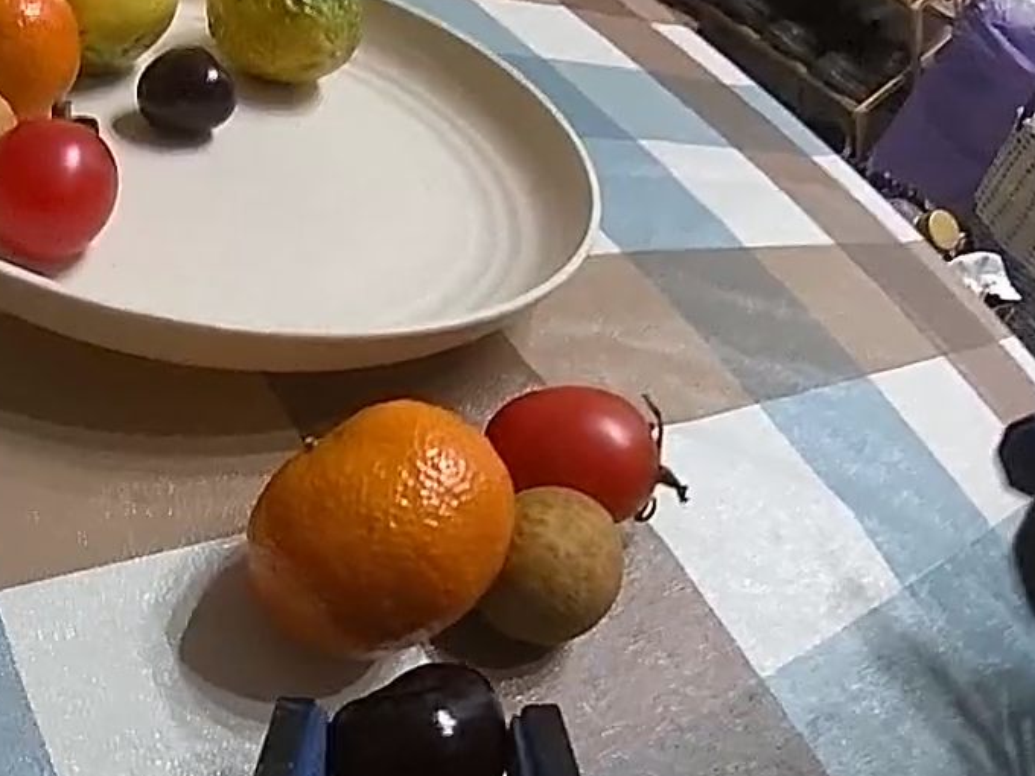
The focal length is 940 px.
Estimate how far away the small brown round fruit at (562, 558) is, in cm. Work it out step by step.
Real span ≈ 2.7 cm
Opposite edges: (533, 644), (585, 495)
Span in the image = √((585 - 533)² + (644 - 495)²) = 158 px
Distance = focal length × real span / span in the image = 940 × 2.7 / 158 = 16.1 cm
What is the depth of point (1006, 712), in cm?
20.0
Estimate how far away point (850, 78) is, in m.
1.42
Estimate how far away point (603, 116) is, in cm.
34.6
